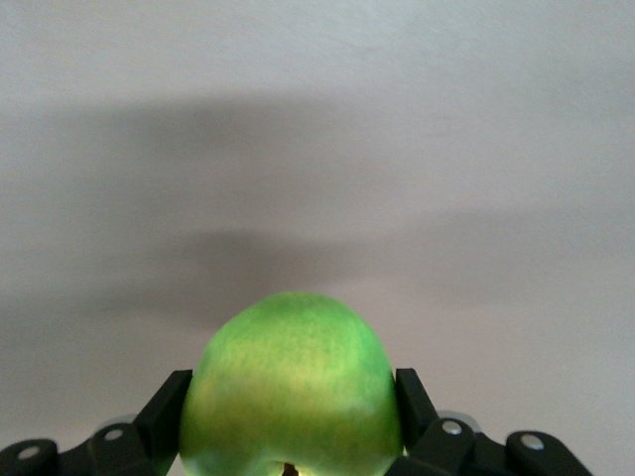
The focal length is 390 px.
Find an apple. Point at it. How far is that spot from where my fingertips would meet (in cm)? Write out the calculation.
Where the fingertips would meet: at (294, 379), depth ≈ 16.4 cm
Apple: at (292, 389), depth ≈ 11.6 cm
Forward = object depth - fingertip depth = 11.6 - 16.4 = -4.8 cm
Right of the fingertips ≈ 0.2 cm
Down from the fingertips ≈ -1.4 cm
Straight-line distance = √(forward² + right² + down²) = √((-4.8)² + 0.2² + (-1.4)²) = 5.0 cm
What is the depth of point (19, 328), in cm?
30.2
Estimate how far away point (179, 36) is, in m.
0.222
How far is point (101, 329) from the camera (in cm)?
30.5
